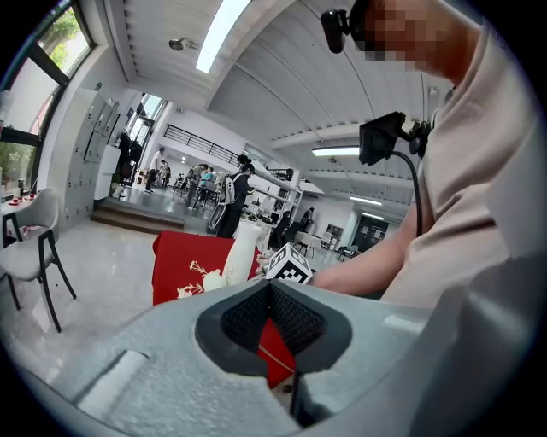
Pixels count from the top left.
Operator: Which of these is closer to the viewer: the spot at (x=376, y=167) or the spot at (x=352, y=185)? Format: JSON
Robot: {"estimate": "spot at (x=376, y=167)"}
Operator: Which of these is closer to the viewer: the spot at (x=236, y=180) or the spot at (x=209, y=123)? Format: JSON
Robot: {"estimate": "spot at (x=236, y=180)"}
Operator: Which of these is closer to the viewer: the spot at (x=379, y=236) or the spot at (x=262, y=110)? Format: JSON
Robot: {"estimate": "spot at (x=262, y=110)"}
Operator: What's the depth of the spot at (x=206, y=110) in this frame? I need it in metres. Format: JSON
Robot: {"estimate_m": 2.23}
